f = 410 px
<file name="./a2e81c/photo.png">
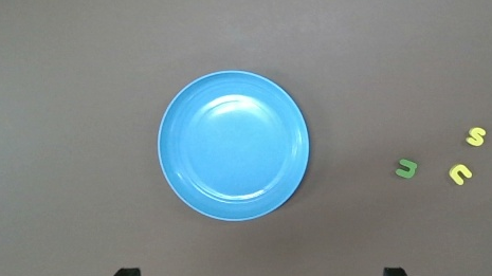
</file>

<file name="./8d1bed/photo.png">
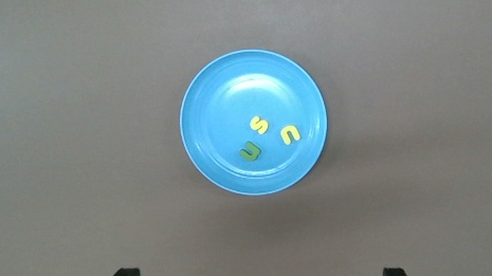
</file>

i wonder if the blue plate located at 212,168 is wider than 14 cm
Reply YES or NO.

YES.

